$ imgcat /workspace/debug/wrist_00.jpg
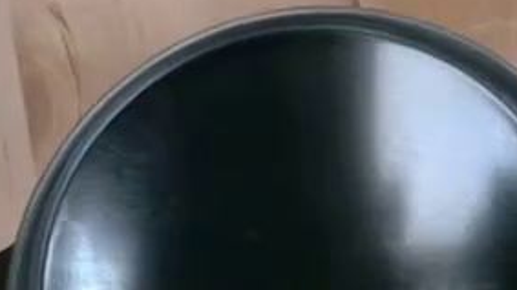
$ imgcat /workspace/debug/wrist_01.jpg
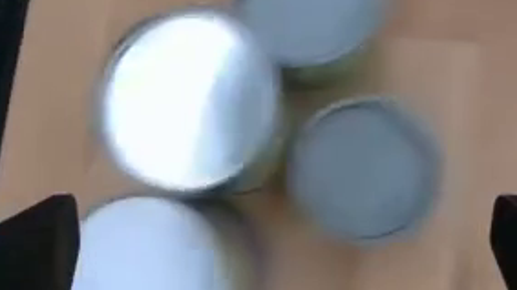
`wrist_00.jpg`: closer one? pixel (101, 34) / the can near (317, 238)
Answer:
can near (317, 238)
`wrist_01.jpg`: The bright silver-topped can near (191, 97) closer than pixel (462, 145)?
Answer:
Yes
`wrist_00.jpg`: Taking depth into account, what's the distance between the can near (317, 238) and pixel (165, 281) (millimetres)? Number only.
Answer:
17
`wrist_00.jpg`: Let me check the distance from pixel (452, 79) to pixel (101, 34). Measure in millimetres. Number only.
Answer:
114
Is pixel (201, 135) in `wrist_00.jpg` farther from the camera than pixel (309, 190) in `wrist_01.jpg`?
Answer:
No
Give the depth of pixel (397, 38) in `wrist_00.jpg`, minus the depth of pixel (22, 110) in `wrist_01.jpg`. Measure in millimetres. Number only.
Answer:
-255
